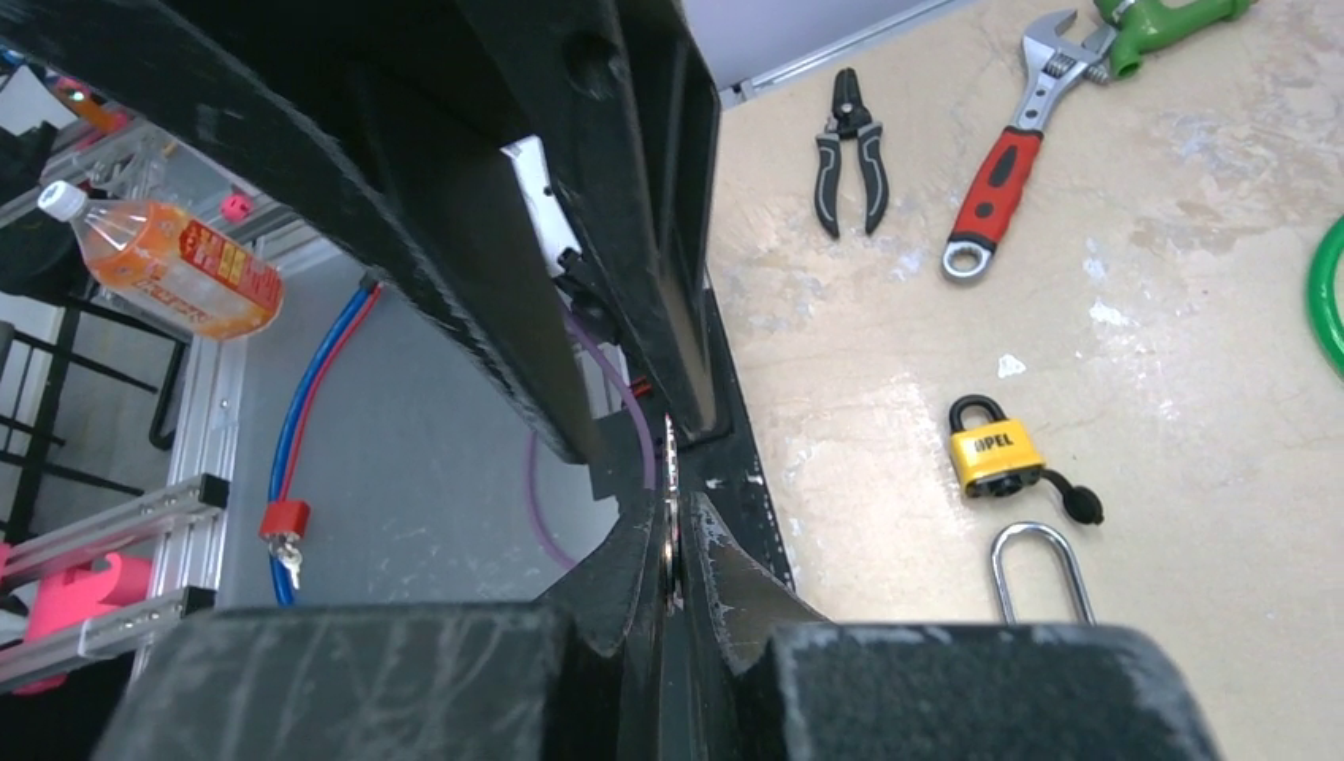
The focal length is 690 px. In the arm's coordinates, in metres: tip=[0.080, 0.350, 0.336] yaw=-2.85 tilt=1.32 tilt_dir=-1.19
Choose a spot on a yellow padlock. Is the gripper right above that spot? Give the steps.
Yellow padlock: at (996, 458)
Going straight down, the gripper lands at: (863, 669)
Offset right in the picture: about 0.096 m
Offset up in the picture: about 0.110 m
Picture right, in the arm's axes = (cos(yaw), sin(yaw)) = (cos(-2.85), sin(-2.85)) = (-0.958, -0.287)
Picture up, in the arm's axes = (-sin(yaw), cos(yaw)) = (0.287, -0.958)
Move = offset right * picture right + offset up * picture up = 0.096 * (-0.958, -0.287) + 0.110 * (0.287, -0.958) = (-0.060, -0.133) m
New position = tip + move = (0.080, 0.350) + (-0.060, -0.133) = (0.020, 0.217) m
Distance to move = sqrt((-0.060)^2 + (-0.133)^2) = 0.146 m
Lined up (within 0.02 m)? 0.146 >= 0.02, so no
